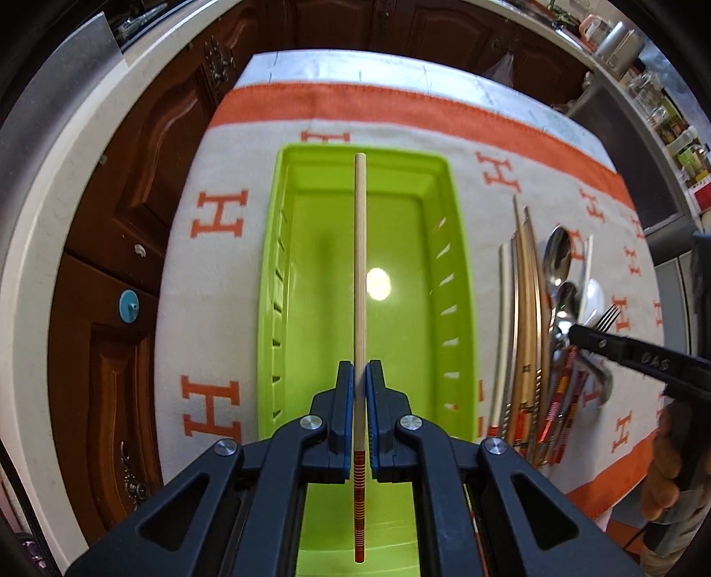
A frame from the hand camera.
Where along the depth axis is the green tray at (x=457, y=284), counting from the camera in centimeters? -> 15.7 cm
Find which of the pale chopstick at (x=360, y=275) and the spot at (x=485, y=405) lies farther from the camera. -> the spot at (x=485, y=405)
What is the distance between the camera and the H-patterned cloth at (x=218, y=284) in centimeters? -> 17.8 cm
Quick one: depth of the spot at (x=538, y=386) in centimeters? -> 17.8 cm
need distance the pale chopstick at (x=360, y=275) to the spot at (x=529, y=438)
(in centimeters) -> 19.2 cm
